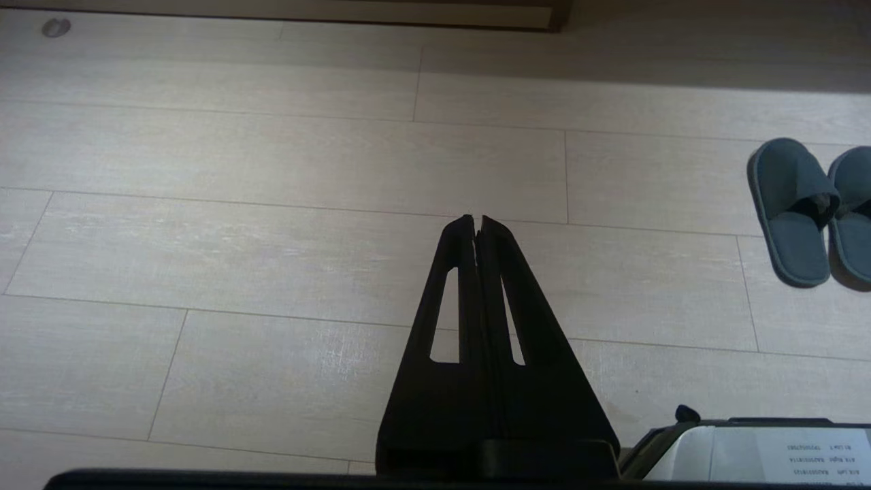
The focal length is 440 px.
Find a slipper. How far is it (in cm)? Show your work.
Location: (797, 198)
Edge pixels: (779, 139), (820, 283)
Size in the image = √((820 - 779)² + (283 - 139)²) = 150 px
Physical size ≈ 26.0 cm
Depth = focal length × physical size / size in the image = 440 × 26.0 / 150 = 76.3 cm
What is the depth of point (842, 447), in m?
0.393
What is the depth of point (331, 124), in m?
0.846
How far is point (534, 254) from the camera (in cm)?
73.7
